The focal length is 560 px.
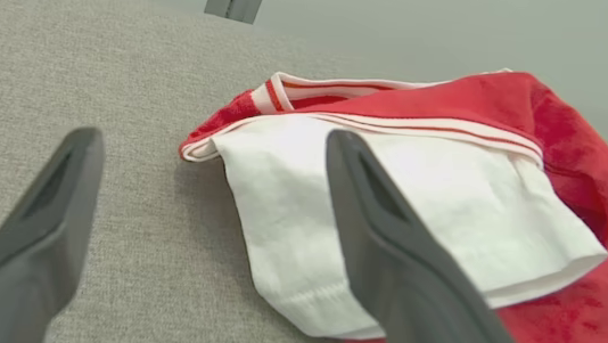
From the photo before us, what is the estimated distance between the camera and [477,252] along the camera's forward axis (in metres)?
0.221

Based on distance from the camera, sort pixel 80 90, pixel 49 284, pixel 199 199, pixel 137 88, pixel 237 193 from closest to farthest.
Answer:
pixel 49 284 < pixel 237 193 < pixel 199 199 < pixel 80 90 < pixel 137 88

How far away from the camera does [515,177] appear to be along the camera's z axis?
23.8 cm

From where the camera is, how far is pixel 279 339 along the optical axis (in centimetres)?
22.5

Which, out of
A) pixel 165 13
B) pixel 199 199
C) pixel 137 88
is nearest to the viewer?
pixel 199 199

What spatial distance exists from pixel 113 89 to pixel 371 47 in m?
0.626

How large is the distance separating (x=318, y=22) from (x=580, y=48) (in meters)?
0.458

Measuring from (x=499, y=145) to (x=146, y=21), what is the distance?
0.257 meters

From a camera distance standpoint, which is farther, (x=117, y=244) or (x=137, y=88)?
(x=137, y=88)

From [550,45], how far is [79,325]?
3.076 feet

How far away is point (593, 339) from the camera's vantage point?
245mm

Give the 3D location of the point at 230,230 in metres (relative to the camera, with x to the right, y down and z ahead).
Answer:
(-0.033, 0.027, 0.254)

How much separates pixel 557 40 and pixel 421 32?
23.8cm

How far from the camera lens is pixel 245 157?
8.40 inches

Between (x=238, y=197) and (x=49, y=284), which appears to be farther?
(x=238, y=197)

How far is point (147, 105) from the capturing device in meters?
0.299

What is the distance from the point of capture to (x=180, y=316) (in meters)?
0.213

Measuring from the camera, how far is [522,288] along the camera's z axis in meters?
0.219

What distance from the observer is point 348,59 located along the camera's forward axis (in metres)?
0.473

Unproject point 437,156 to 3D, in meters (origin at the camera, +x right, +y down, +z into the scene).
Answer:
(0.052, -0.007, 0.236)

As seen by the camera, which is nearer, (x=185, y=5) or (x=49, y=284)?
(x=49, y=284)

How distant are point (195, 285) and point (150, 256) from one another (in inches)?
0.85

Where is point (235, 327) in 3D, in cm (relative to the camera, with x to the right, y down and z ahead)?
(-2.7, 6.0, 22.0)
